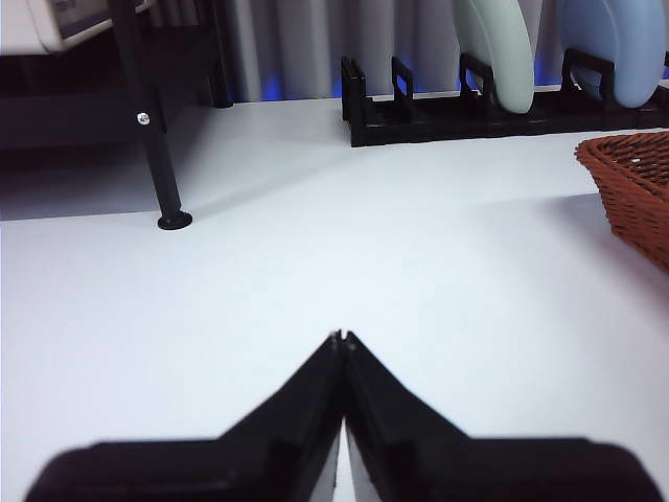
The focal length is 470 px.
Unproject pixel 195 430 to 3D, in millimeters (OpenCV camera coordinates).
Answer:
(-72, 88, 235)

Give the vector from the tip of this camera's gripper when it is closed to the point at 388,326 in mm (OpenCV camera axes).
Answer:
(29, 20, 162)

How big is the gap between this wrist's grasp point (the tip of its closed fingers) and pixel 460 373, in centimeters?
14.9

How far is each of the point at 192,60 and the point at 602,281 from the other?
0.45m

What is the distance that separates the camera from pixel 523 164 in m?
0.50

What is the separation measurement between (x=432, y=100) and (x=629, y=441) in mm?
506

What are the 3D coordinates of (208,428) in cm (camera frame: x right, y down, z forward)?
(-6.6, 8.7, 23.6)

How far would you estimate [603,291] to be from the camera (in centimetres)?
31.9

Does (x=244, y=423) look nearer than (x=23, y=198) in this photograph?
Yes

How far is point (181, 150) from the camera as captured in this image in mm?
559

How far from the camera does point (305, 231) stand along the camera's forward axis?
39.5cm

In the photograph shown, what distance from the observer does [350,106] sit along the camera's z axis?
0.55m

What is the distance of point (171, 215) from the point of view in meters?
0.40

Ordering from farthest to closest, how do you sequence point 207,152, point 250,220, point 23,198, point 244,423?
point 207,152 > point 23,198 > point 250,220 > point 244,423

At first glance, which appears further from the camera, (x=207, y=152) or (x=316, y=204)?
(x=207, y=152)

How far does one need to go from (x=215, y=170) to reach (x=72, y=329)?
250 millimetres

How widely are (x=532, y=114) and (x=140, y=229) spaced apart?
0.47 metres

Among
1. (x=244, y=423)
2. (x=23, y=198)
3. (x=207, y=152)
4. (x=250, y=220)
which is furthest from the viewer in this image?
(x=207, y=152)

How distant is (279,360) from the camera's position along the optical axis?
0.27 m

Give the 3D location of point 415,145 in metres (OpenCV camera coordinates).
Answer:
(0.085, -0.124, 0.556)

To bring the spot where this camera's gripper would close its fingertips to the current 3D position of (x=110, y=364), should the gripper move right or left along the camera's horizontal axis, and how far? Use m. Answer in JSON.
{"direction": "left", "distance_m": 0.133}

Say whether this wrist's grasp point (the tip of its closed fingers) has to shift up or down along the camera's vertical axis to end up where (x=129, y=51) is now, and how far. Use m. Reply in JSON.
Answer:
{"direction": "up", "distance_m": 0.166}

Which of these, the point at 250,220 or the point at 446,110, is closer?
the point at 250,220

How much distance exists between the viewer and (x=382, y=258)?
1.177 ft

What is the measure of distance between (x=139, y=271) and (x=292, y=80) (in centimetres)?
49.6

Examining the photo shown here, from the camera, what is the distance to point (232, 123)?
0.64 metres

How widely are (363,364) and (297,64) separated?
27.72 inches
